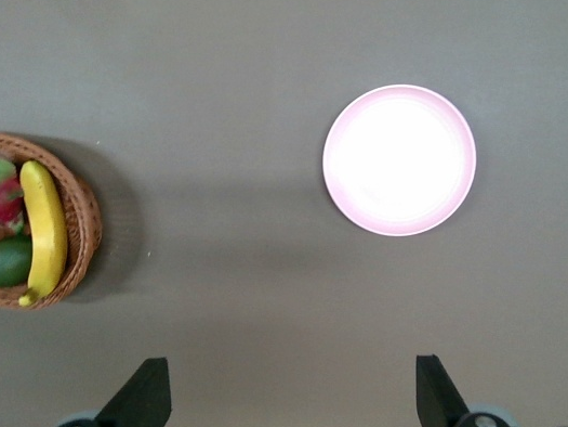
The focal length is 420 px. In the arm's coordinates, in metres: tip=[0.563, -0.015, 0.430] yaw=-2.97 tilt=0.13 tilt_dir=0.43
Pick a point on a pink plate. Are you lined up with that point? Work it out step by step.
Pink plate: pixel (398, 154)
Spot straight below the gripper: (346, 210)
Offset right in the picture ≈ 0.070 m
Offset up in the picture ≈ 0.073 m
Picture right, in the arm's axes = (cos(yaw), sin(yaw)) = (cos(-2.97), sin(-2.97)) = (-0.985, -0.171)
Picture up, in the arm's axes = (-sin(yaw), cos(yaw)) = (0.171, -0.985)
Move = offset right × picture right + offset up × picture up = 0.070 × (-0.985, -0.171) + 0.073 × (0.171, -0.985) = (-0.056, -0.084) m
New position = tip + move = (0.563, -0.015) + (-0.056, -0.084) = (0.507, -0.099) m
Distance to move = √((-0.056)² + (-0.084)²) = 0.101 m
Lined up (within 0.02 m)? 0.101 ≥ 0.02, so no
